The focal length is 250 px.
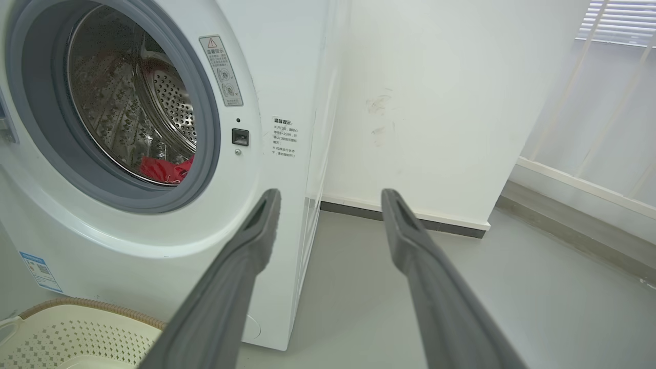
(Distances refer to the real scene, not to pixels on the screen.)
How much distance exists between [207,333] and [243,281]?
18mm

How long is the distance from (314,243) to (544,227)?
3.548ft

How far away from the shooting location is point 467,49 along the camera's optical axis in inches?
29.26

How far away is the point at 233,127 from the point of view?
1.099 ft

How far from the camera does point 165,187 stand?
1.574ft

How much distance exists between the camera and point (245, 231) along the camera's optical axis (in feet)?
0.290

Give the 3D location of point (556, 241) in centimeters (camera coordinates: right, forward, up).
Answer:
(100.3, 105.9, -25.9)

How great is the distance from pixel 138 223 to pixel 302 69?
1.304ft

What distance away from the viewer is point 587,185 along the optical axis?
1.104 meters

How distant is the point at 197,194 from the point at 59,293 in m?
0.551

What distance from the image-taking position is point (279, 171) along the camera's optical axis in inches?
13.15

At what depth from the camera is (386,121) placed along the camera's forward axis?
0.874 m

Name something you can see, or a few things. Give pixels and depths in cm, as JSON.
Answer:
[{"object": "white wall", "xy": [435, 102], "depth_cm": 82.2}]

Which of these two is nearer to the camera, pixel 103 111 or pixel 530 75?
pixel 103 111

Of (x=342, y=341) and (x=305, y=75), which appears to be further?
(x=342, y=341)

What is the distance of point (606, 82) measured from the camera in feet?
3.322

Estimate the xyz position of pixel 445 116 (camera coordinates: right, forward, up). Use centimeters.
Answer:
(39.8, 83.7, 22.0)

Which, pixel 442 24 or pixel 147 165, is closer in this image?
pixel 147 165
